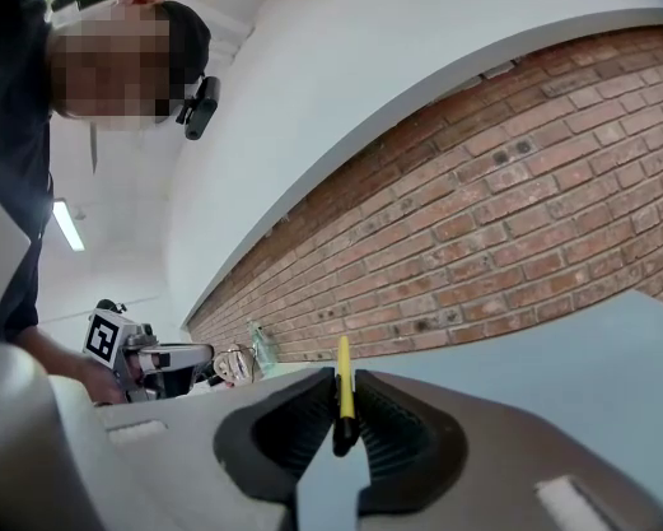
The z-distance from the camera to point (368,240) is 603 mm.
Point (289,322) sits 923 mm from the camera.
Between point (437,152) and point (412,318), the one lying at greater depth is point (412,318).
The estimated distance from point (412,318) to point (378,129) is 554 mm.
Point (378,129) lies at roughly 462 mm from the camera.
